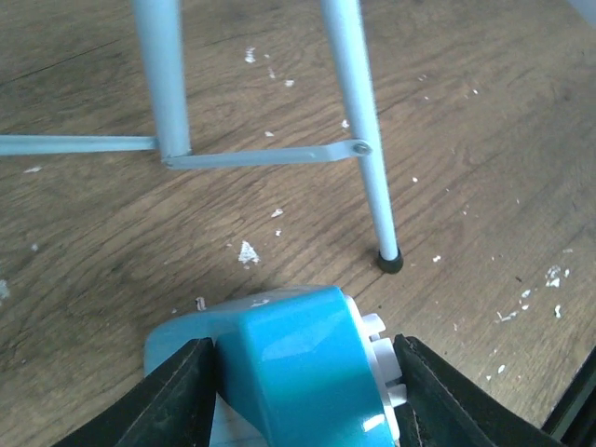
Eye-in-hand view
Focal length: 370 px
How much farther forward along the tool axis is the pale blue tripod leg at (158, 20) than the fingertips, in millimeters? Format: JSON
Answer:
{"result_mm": 103}
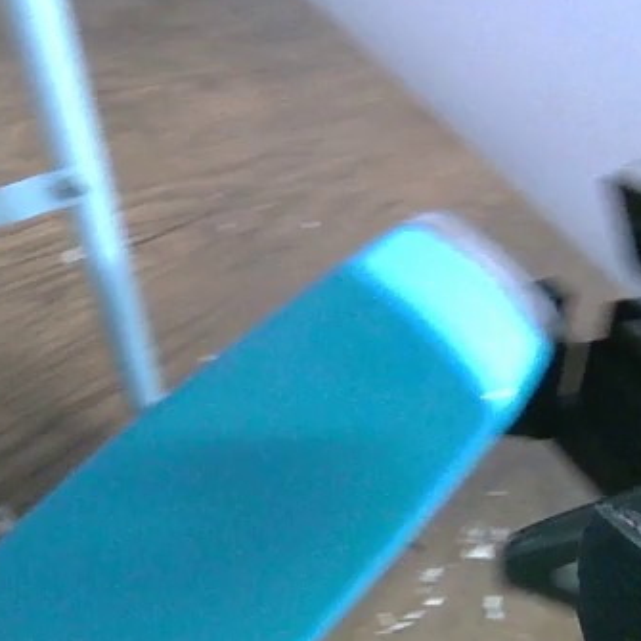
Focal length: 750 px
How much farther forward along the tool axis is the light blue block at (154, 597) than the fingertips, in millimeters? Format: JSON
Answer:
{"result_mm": 40}
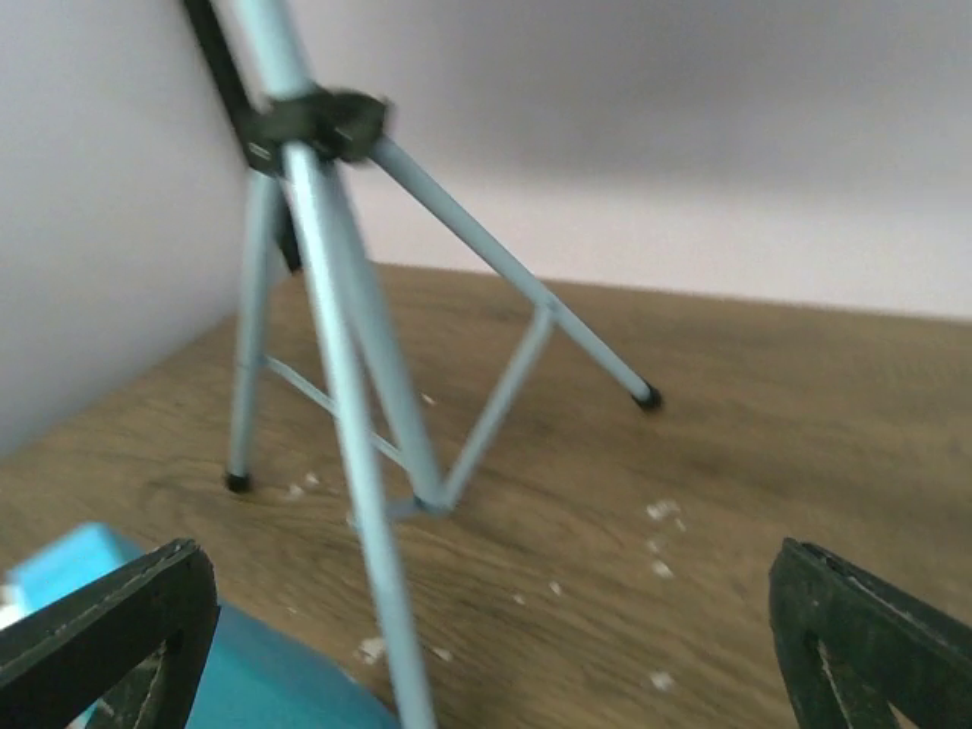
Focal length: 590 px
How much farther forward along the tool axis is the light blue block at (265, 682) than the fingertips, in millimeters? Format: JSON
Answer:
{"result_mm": 54}
